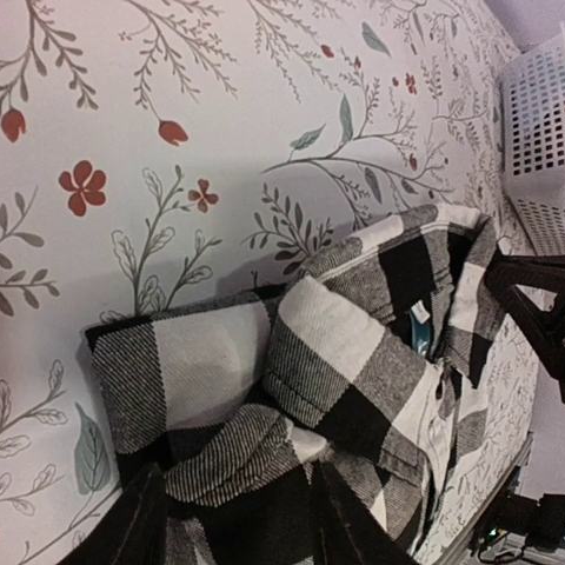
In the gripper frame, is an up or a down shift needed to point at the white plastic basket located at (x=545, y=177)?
up
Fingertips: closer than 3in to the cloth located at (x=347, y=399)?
yes
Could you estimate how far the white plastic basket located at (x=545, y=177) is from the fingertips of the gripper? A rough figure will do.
40cm
